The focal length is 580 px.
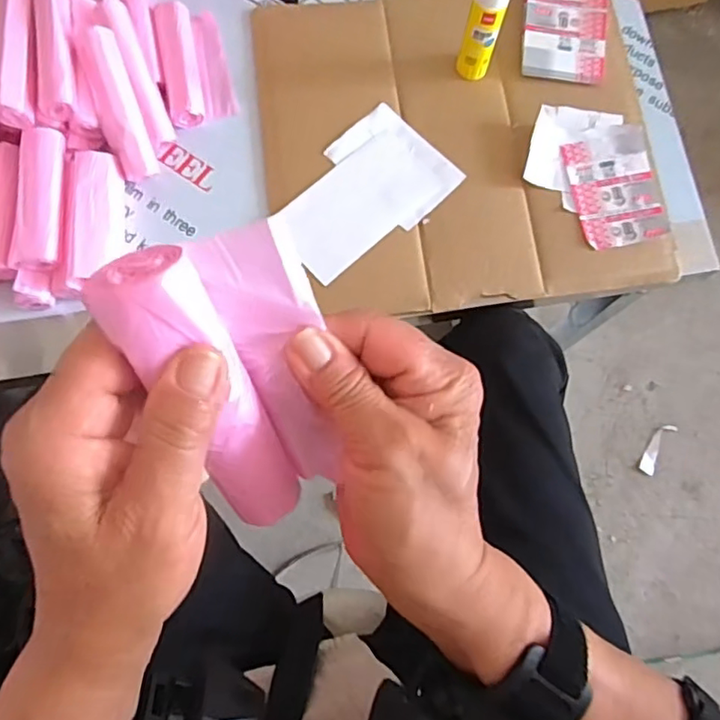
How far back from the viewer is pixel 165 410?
0.185 m

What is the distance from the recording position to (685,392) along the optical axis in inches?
37.04

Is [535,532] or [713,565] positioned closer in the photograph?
[535,532]

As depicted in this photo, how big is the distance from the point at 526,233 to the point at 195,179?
30.8cm

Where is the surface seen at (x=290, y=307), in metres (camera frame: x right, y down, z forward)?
(-0.024, -0.019, 0.209)

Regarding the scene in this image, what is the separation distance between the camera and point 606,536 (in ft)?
2.882

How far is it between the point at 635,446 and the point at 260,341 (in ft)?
2.841

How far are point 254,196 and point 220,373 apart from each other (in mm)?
393

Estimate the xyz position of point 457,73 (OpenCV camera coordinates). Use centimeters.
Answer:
(9.5, -27.7, 56.1)

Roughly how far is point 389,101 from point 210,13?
196 mm

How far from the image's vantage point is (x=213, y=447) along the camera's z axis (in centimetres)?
21.0

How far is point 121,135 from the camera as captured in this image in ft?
1.700

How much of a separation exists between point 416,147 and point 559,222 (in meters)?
0.150

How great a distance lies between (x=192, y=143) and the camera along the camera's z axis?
0.555m

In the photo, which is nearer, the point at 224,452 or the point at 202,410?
the point at 202,410

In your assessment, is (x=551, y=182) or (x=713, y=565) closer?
(x=551, y=182)

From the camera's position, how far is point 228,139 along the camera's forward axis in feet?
1.831

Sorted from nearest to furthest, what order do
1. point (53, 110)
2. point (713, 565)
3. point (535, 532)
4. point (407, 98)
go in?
point (535, 532)
point (53, 110)
point (407, 98)
point (713, 565)

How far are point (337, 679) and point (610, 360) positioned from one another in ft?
2.539

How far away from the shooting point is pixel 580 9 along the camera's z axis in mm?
566

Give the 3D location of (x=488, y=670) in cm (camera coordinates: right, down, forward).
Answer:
(4.9, 11.9, 21.9)

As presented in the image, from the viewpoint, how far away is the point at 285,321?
8.34 inches

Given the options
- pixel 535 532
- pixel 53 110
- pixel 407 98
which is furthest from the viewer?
pixel 407 98
